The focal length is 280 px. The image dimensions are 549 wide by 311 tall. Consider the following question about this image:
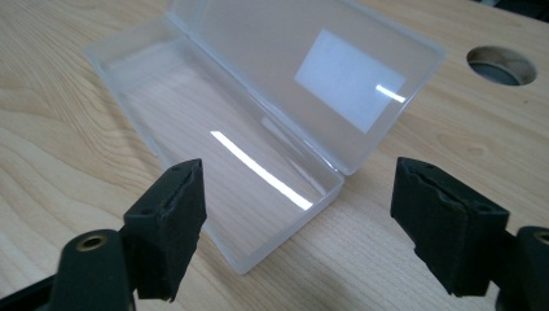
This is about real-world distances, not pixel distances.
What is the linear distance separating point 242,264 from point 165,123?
0.112 meters

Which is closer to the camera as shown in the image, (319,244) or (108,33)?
(319,244)

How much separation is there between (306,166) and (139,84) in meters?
0.145

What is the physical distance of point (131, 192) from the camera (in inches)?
6.54

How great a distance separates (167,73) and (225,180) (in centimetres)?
11.3

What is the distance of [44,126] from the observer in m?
0.196

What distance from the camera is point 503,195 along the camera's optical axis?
161 mm

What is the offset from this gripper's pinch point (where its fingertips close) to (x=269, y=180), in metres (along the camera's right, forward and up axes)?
(-0.011, 0.057, -0.009)

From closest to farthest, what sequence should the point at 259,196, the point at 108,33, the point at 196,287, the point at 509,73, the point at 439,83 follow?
the point at 196,287 → the point at 259,196 → the point at 439,83 → the point at 509,73 → the point at 108,33

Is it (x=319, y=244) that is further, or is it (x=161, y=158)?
(x=161, y=158)

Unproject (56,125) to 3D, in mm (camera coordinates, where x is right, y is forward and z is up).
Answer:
(-153, 196, 21)

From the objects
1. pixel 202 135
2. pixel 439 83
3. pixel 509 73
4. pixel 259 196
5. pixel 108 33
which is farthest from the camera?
pixel 108 33

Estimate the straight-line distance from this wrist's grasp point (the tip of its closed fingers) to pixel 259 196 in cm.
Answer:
5.7

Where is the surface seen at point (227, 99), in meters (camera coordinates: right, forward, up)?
(-0.034, 0.207, 0.041)

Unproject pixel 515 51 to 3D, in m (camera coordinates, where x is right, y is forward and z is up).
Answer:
(0.203, 0.234, 0.087)

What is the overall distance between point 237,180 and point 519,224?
158 mm

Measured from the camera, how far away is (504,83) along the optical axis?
0.227 meters

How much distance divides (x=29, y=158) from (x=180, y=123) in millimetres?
98

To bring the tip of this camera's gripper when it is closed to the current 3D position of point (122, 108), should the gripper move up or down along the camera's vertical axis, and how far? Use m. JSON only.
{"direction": "up", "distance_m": 0.040}

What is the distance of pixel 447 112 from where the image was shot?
0.647 feet

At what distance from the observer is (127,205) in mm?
162

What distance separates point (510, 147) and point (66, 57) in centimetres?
34.4

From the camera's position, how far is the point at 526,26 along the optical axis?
253mm

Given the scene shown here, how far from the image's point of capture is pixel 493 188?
0.536ft

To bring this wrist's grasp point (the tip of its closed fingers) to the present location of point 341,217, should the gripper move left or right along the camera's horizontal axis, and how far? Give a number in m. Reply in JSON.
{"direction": "right", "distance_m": 0.028}

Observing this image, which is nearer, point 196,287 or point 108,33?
point 196,287

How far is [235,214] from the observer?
15.7 centimetres
